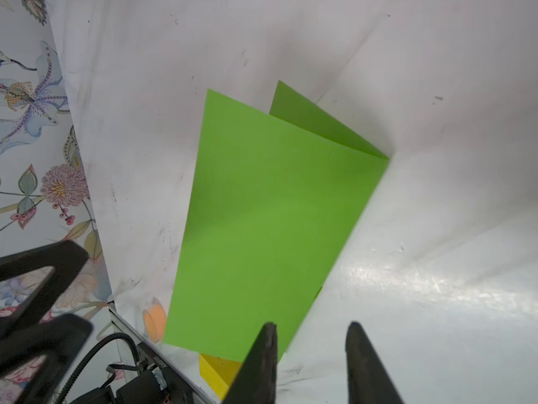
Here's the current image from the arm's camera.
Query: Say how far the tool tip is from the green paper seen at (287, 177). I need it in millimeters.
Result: 78 mm.
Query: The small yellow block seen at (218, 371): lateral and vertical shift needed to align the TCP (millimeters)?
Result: 87 mm left, then 194 mm down.
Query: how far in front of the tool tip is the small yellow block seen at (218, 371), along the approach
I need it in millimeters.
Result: 104 mm.
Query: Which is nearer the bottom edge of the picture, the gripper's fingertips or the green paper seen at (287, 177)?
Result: The gripper's fingertips.
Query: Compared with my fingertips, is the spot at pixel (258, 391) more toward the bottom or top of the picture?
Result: Bottom.
